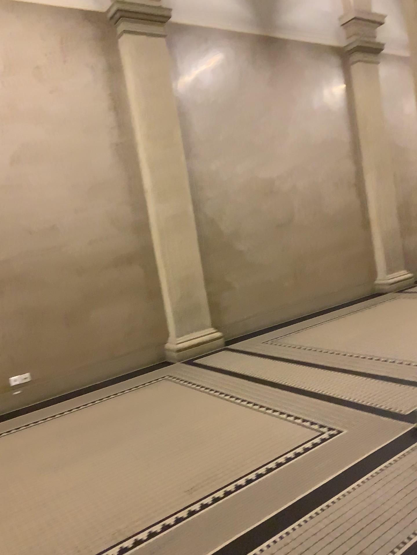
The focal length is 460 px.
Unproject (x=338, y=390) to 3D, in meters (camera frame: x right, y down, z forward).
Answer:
(1.09, 0.99, 3.83)

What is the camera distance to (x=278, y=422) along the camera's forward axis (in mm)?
3416

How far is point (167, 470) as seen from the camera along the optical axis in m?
2.93

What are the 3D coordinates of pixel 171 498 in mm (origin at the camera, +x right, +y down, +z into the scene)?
(-200, 1269, 2578)

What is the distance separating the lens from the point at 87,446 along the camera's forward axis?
11.6 ft

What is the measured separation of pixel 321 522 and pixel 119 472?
4.55 ft

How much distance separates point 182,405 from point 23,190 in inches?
110

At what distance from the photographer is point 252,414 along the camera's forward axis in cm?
366

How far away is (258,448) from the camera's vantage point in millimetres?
3033

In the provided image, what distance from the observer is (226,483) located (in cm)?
266

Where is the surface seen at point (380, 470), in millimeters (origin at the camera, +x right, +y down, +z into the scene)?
(938, 1083, 2512)

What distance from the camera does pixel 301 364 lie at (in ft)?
15.2

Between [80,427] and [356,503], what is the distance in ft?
8.15

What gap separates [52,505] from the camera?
273 cm

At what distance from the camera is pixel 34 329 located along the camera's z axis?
194 inches
